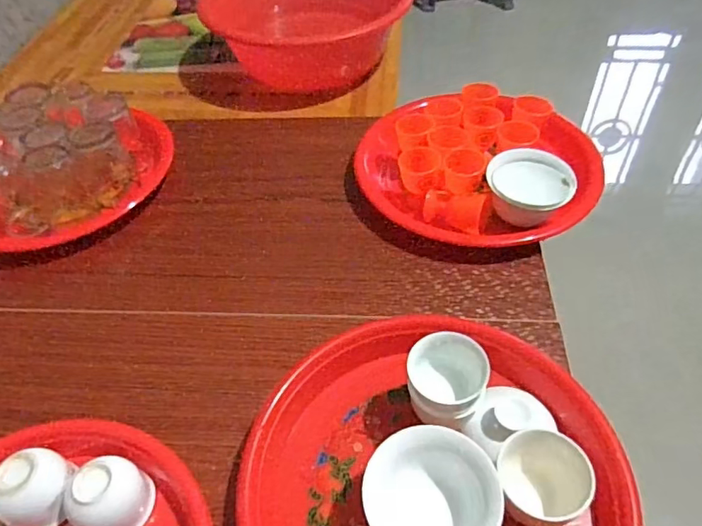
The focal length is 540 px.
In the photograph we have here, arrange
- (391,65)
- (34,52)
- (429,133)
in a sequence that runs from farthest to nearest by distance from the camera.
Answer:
(34,52)
(391,65)
(429,133)

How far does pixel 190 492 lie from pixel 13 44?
0.966 m

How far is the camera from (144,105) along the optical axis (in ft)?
2.712

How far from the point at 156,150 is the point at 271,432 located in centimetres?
40.3

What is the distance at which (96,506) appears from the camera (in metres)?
0.349

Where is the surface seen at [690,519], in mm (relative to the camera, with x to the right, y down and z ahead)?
(582, 440, 918)

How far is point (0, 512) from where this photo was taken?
35.7cm

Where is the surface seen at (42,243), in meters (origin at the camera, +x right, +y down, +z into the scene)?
(-0.332, -0.021, 0.575)

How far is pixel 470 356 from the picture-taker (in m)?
0.377

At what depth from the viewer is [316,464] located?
39.4 centimetres

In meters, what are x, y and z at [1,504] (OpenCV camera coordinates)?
(-0.234, 0.162, 0.358)

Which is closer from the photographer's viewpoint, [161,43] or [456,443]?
[456,443]

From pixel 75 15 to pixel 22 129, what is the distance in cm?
62.0

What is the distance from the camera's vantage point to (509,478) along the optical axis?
1.231 feet

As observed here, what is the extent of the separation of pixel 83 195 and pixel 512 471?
0.529 m

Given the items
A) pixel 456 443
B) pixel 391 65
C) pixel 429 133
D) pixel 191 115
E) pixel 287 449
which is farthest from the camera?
pixel 391 65

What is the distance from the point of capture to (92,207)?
605 millimetres

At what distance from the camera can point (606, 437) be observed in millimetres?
370

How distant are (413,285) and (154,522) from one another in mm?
283

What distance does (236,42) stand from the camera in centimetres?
86.0

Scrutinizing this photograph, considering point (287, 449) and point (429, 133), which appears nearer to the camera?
point (287, 449)

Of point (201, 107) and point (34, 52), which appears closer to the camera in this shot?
point (201, 107)

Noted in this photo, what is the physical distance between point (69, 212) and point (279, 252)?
24.7cm
